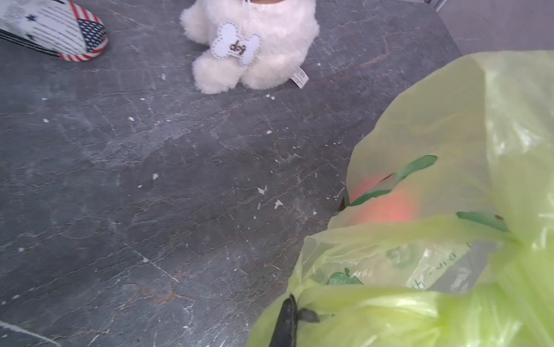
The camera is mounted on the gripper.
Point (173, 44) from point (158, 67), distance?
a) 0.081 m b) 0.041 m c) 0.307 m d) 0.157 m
b)
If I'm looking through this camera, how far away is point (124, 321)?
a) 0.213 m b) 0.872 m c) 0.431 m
a)
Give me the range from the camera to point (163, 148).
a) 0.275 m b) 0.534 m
a)
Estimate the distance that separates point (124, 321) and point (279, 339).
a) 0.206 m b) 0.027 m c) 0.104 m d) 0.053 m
a)
